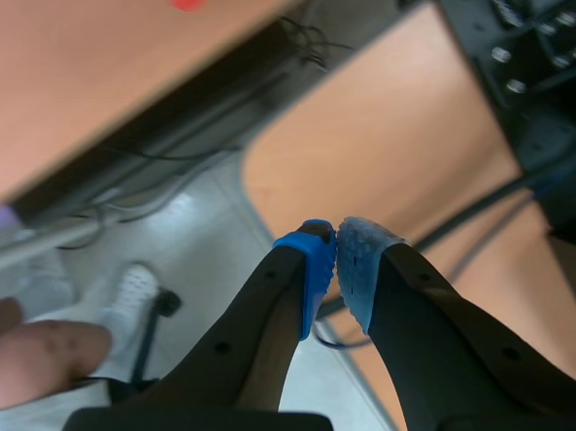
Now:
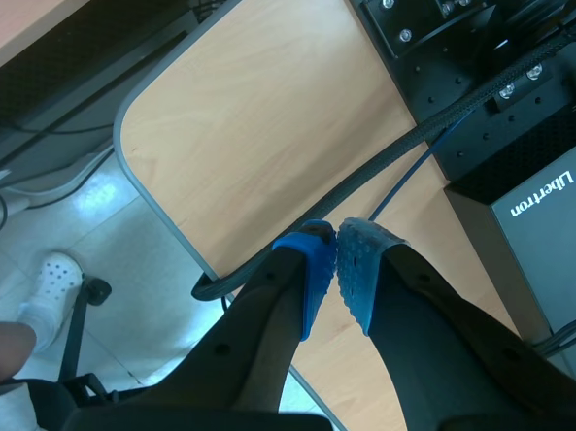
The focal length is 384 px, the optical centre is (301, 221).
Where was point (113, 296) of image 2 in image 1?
[182, 310]
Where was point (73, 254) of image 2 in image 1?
[152, 267]
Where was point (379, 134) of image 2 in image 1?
[481, 177]
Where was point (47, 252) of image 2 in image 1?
[129, 263]
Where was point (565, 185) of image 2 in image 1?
out of view
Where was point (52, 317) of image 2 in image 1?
[128, 324]
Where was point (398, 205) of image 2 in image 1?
[496, 247]
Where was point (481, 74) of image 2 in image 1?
out of view
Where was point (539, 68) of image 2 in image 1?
out of view
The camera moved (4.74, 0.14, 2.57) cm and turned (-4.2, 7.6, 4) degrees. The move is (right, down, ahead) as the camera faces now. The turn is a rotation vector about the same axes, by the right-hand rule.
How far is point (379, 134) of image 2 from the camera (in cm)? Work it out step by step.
Match in image 1: (481, 177)
Lens distortion: small
With the camera's turn undone = (481, 177) rotated by (4.2, -7.6, -4) degrees = (420, 141)
Parallax in x = 420 - 379 = 41 px
Pixels from centre = 420 - 301 = 119 px
Depth = (focal length × move right - pixels from centre × move ahead) / parallax = (384 × 4.74 - 119 × 2.57) / 41 = (1820.16 - 305.83) / 41 = 1514.33 / 41 = 36.9 cm
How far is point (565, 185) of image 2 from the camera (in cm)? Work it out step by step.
Match in image 1: out of view, so can't triangulate
Depth by eye ≈ 32.0 cm
